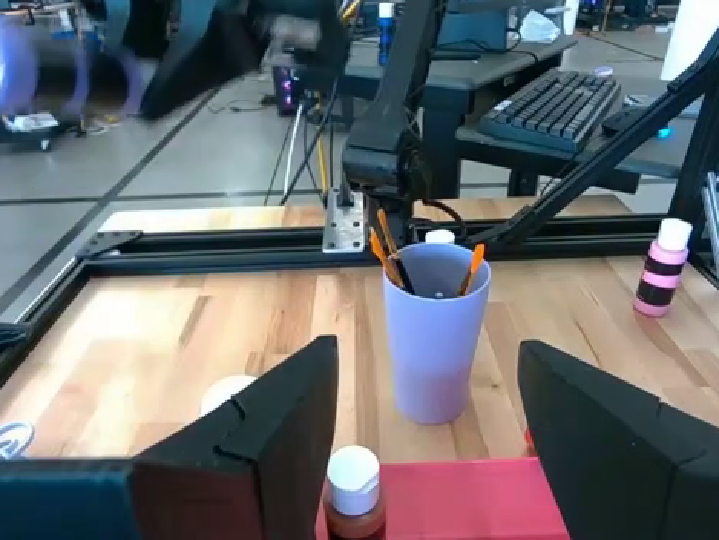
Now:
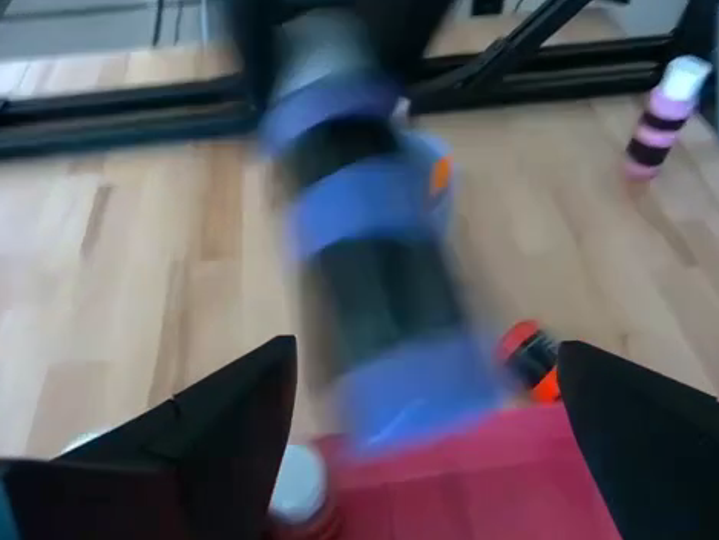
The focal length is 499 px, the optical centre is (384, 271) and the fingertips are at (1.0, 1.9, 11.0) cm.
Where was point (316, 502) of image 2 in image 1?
[368, 495]
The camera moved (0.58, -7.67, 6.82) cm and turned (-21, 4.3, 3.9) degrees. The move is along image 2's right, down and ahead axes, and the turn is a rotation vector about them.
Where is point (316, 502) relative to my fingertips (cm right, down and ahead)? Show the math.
In image 1: (368, 495)
Lens distortion: small
With the camera's turn undone = (368, 495) rotated by (21, -4.3, -3.9) degrees = (341, 301)
Parallax in y = 301 − 502 = -201 px
Pixels from centre = 301 − 271 = 30 px
Depth = (focal length × move down − pixels from centre × move ahead) ÷ parallax = (499 × (-7.67) − 30 × 6.82) ÷ (-201) = (-3827.33 − 204.6) ÷ (-201) = -4031.93 ÷ (-201) = 20.1 cm
Right of the camera = (x − centre x) × depth ÷ focal length = (316 − 384) × 20.1 ÷ 499 = -2.7 cm
Down from the camera = (y − centre y) × depth ÷ focal length = (502 − 271) × 20.1 ÷ 499 = 9.3 cm
From the fingertips = (right, down, depth) − fingertips = (-2.7, 9.3, 20.1) − (1.0, 1.9, 11.0) = (-3.7, 7.4, 9.1) cm
Is that point where the fingertips would close? no
